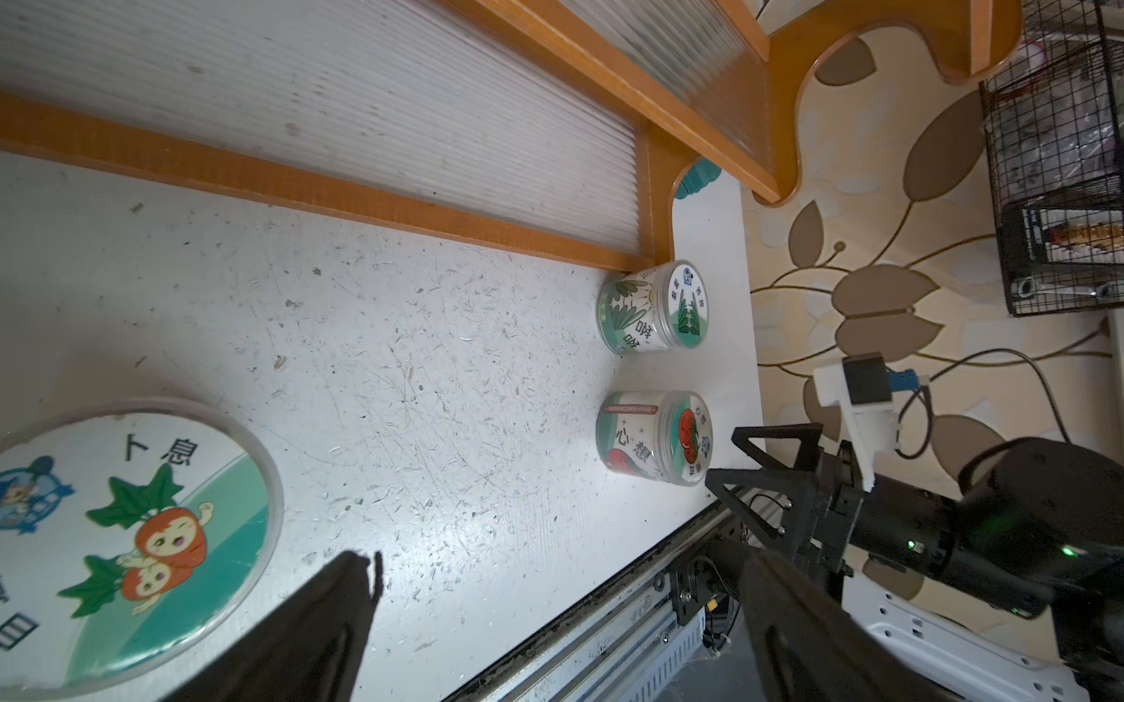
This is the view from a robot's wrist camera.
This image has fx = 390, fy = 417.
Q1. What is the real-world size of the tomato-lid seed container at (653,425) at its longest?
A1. around 11.1 centimetres

